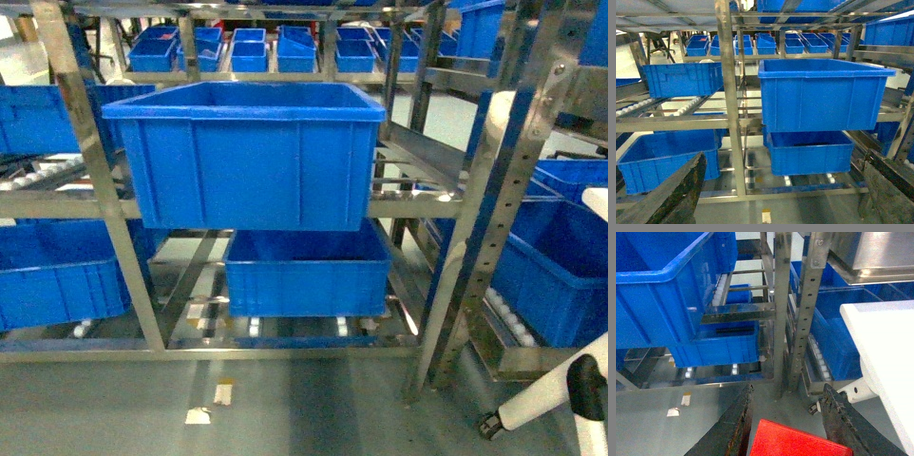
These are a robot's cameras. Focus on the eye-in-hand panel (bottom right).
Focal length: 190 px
Guess how far the crate near x=657, y=292 is from the lens. (Unit: cm)
Answer: 33.0 cm.
How far is the white table near x=890, y=340 from where the picture was taken? (Unit: cm)
Answer: 39.1 cm.
Compare the depth of the point at x=799, y=343 and the magnetic block near x=795, y=442. Which is farther?
Answer: The point at x=799, y=343.
What depth would a depth sensor at the camera report for the point at x=652, y=289? (Unit: cm)
Answer: 32.0 cm.
Tell me the distance from the camera to the point at x=777, y=259. (Unit: cm)
Answer: 45.0 cm.
